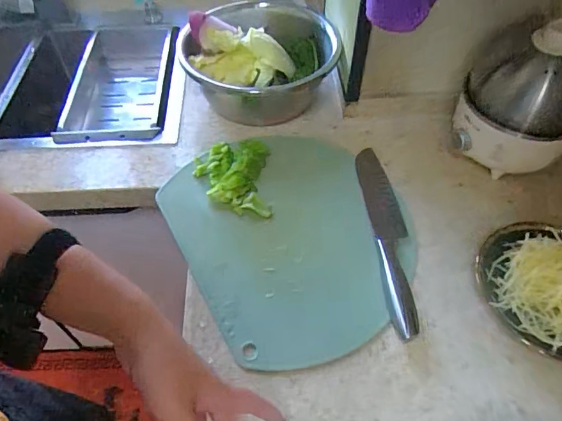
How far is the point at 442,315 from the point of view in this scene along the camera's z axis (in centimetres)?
52.0

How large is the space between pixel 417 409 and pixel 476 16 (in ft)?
1.571

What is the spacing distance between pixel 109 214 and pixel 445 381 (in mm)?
505

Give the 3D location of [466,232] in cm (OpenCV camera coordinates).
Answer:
(23.8, 2.7, 57.7)

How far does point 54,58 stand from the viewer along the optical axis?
943 millimetres

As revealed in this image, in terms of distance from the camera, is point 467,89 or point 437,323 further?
point 467,89

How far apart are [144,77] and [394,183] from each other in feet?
1.987

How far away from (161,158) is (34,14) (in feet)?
1.722

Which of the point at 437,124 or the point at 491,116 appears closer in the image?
the point at 491,116

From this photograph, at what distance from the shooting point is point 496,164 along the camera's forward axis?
631 mm

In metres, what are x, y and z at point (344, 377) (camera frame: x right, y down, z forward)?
(0.066, 0.175, 0.475)

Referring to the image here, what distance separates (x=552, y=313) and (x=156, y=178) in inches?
20.60

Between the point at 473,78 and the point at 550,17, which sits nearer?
the point at 550,17

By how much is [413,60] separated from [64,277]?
1.761 feet

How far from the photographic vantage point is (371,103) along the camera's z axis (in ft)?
2.244

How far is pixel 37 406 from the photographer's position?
0.444 m

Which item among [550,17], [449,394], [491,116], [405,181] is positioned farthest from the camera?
[405,181]

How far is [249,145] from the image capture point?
633 mm

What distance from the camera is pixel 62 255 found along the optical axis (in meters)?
0.334

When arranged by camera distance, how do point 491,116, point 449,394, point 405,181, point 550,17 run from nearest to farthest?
point 449,394 → point 550,17 → point 491,116 → point 405,181

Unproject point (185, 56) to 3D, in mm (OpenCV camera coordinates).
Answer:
(-152, -245, 678)

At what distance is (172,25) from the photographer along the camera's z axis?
897 mm

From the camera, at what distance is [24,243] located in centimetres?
32.9
